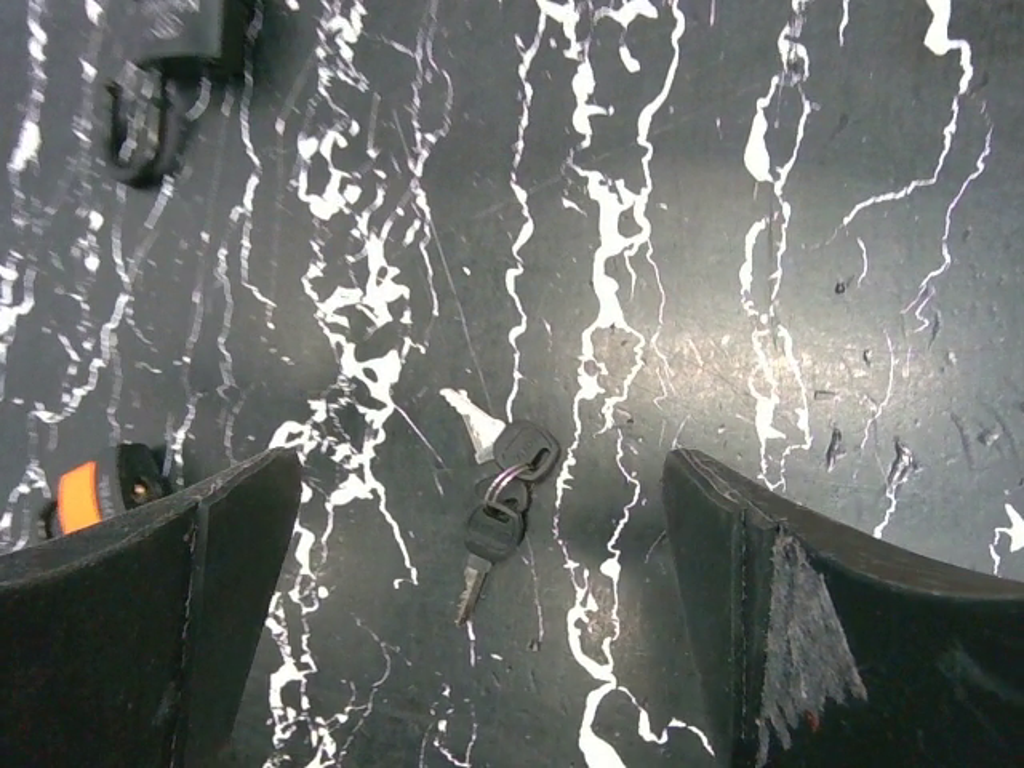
Operator: On a slide of this picture viewed from its printed side, which way from the black-headed key at [528, 447] is the padlock at [122, 479], right or left?
Robot: left
Operator: A lid slides in horizontally and hides the black-headed key at [528, 447] only after hiding the padlock at [122, 479]. From which side of the image does it enter: left or right?
Robot: left
